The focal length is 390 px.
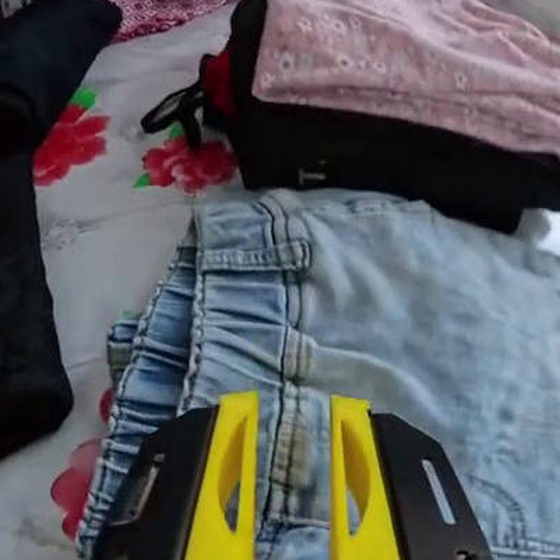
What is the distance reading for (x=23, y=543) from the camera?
0.535ft

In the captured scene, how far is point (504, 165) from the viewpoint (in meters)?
0.296

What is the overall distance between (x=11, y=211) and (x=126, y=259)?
9.4 centimetres

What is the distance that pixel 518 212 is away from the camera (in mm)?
332

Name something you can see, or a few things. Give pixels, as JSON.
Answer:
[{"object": "waistband", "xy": [240, 240]}, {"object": "blue jeans", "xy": [465, 374]}]

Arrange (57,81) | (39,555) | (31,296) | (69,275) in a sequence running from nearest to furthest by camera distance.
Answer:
(39,555) → (31,296) → (69,275) → (57,81)

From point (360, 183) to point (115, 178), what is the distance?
20.7 cm

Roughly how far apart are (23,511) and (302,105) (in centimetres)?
32.1

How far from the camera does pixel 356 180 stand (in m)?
0.311

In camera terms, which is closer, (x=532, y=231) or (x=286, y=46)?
(x=286, y=46)

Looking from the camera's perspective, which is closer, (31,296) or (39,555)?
(39,555)

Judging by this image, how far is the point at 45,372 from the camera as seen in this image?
19.1cm

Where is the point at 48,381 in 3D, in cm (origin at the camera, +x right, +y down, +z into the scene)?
(-12.7, 4.8, 18.9)

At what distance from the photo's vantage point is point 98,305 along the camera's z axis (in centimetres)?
25.7

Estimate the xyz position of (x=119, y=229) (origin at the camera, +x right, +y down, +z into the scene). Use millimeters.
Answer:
(-123, -44, 298)

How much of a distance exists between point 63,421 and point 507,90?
1.255ft

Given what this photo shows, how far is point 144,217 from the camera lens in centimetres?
30.8

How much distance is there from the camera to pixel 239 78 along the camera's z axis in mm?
299
